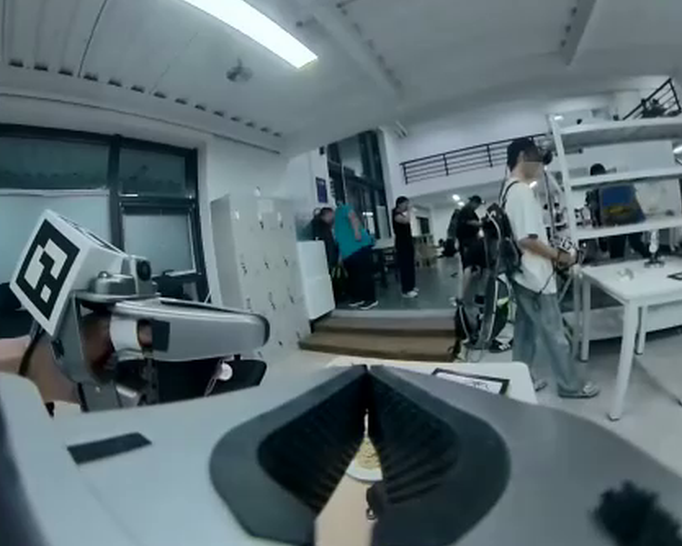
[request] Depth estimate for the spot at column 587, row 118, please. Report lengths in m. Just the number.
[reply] 2.30
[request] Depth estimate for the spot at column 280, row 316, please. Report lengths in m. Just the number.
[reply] 2.75
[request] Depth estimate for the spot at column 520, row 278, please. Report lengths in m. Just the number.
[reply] 1.17
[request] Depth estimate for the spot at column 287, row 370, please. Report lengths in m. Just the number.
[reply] 2.46
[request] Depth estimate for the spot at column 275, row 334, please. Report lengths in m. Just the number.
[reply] 2.68
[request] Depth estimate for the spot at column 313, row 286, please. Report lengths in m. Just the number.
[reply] 3.19
